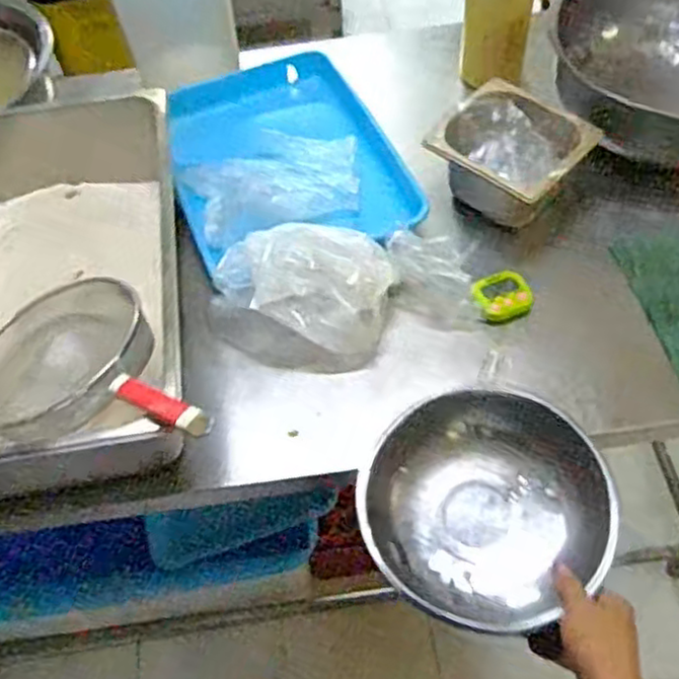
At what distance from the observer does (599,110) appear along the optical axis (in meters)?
1.055

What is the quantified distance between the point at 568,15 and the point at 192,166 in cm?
63.1

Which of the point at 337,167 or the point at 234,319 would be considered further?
the point at 337,167

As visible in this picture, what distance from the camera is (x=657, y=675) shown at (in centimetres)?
156.8

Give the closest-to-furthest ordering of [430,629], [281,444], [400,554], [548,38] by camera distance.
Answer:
1. [400,554]
2. [281,444]
3. [548,38]
4. [430,629]

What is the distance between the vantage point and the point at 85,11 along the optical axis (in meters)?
2.132

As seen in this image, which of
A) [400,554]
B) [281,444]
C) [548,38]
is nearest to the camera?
[400,554]

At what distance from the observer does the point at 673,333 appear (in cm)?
90.2

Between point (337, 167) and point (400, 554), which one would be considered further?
point (337, 167)

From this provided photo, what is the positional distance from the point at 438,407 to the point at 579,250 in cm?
40.7

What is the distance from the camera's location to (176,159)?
109.9cm

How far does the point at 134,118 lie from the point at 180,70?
11.7 cm

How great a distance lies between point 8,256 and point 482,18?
30.62 inches

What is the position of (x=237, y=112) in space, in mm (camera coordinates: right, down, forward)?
(-163, -363, 1164)

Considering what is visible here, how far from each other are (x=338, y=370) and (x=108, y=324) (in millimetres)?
322

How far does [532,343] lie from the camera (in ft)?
2.928

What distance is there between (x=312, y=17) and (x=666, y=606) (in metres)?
2.148

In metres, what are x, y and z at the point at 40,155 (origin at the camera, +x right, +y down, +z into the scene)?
(-0.448, -0.275, 1.085)

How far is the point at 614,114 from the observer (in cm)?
105.4

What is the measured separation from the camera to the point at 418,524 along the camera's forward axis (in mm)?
689

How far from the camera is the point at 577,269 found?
958 mm

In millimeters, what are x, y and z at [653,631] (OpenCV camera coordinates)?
(684, 638, 1583)

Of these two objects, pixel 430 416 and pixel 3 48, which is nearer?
pixel 430 416
